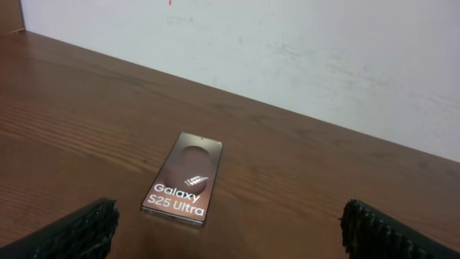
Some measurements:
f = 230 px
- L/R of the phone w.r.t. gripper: left
